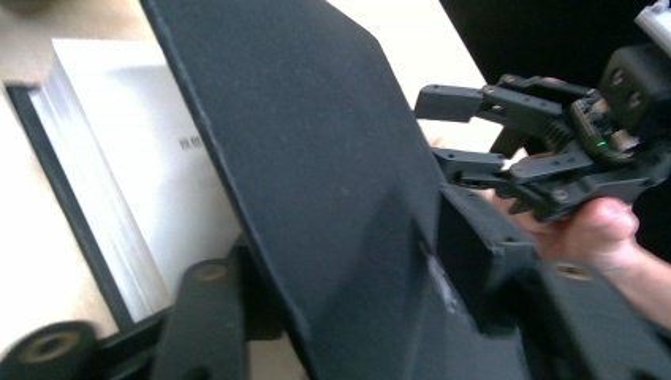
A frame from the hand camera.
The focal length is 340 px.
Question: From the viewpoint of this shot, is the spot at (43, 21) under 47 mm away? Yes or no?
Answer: No

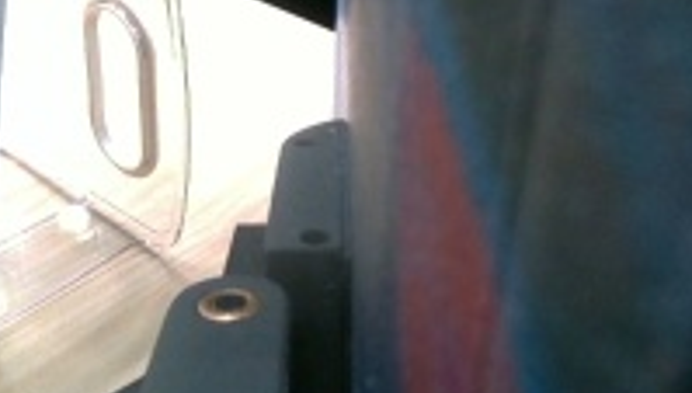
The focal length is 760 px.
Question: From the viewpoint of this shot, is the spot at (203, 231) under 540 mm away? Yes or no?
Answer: Yes

